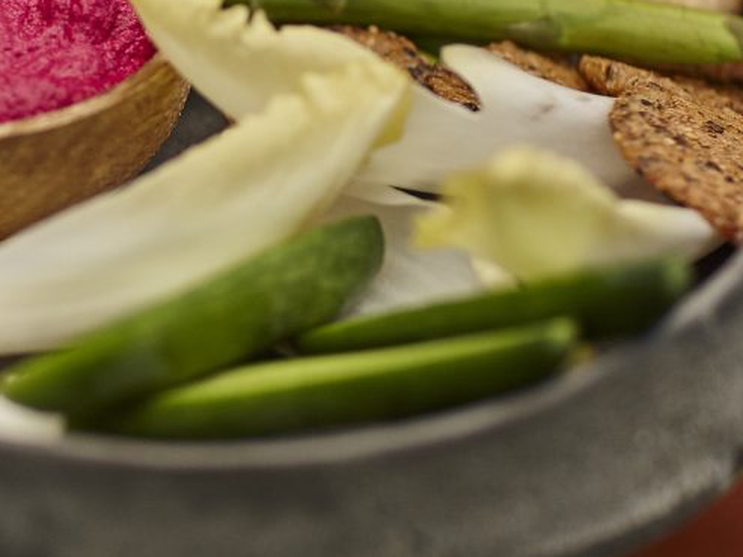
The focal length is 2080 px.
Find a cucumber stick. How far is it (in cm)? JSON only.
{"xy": [347, 386], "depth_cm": 36.2}
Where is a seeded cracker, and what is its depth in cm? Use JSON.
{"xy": [413, 62], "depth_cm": 46.1}
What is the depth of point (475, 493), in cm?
35.2
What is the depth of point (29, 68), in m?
0.432
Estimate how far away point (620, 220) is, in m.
0.375
